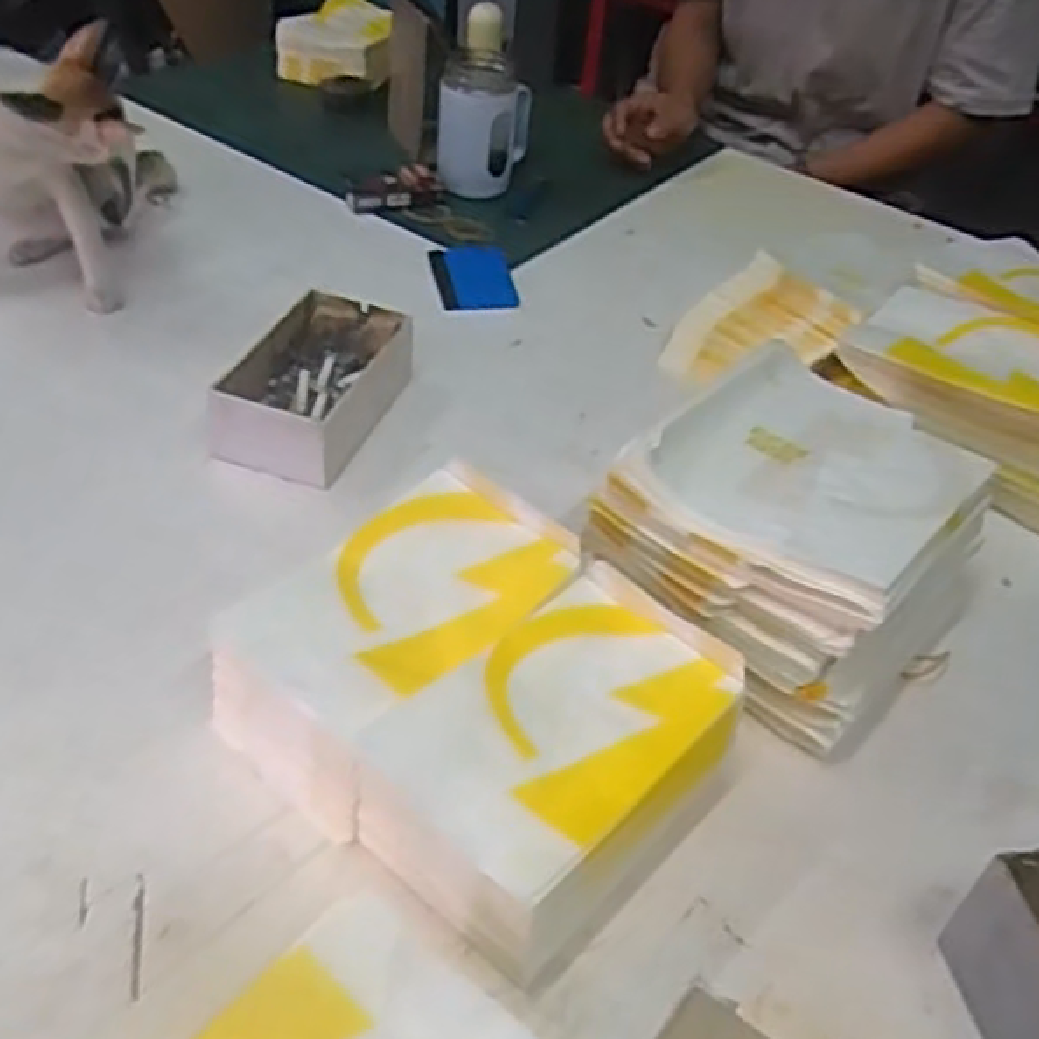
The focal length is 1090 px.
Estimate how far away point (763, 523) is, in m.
0.636
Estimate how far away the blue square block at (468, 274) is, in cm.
101.6
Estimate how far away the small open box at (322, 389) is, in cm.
81.8
